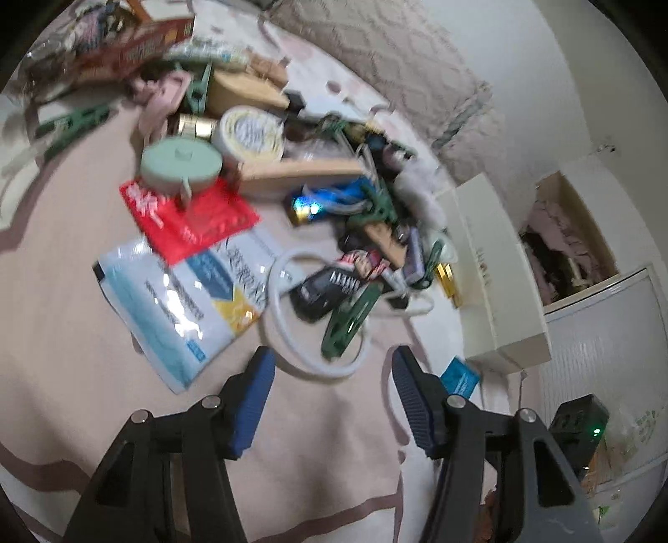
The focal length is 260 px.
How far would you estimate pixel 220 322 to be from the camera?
10.3 cm

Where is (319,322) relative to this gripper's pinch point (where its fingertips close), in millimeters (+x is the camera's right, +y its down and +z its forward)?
(-7, -14, 20)

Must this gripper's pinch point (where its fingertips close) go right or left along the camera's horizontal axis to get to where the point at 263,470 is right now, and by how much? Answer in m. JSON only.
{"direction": "left", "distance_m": 0.031}

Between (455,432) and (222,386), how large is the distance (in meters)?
0.093

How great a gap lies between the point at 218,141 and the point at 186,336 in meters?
0.114

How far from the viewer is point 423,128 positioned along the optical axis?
0.658m

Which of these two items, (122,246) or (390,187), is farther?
(390,187)

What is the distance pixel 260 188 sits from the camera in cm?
14.7

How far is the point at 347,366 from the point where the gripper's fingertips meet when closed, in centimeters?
2.3

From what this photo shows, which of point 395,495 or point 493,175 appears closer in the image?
point 395,495

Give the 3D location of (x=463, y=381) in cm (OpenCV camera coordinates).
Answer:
(11.5, 8.3, 19.2)

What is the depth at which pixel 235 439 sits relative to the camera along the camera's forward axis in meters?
0.063

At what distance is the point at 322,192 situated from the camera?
0.178 m

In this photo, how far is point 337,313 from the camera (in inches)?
6.06

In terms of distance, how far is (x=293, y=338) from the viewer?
0.132 m

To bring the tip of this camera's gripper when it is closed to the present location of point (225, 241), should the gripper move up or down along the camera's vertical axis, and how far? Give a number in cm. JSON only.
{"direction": "up", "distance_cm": 5.8}

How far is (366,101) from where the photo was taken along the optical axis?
0.338 meters

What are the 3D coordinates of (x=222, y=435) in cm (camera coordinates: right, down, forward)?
(-3.3, 4.5, 6.3)

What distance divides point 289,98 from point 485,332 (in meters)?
0.353

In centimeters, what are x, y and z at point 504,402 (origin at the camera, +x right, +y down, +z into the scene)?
(32.2, 21.4, 36.2)

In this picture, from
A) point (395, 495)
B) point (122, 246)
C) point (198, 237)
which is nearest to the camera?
point (122, 246)

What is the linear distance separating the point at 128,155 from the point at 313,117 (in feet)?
0.621

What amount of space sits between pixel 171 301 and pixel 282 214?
0.100m

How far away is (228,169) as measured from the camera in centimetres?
13.5

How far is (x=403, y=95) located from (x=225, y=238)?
28.99 inches

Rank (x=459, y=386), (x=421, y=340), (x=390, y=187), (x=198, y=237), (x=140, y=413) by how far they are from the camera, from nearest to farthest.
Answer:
(x=140, y=413), (x=198, y=237), (x=459, y=386), (x=421, y=340), (x=390, y=187)
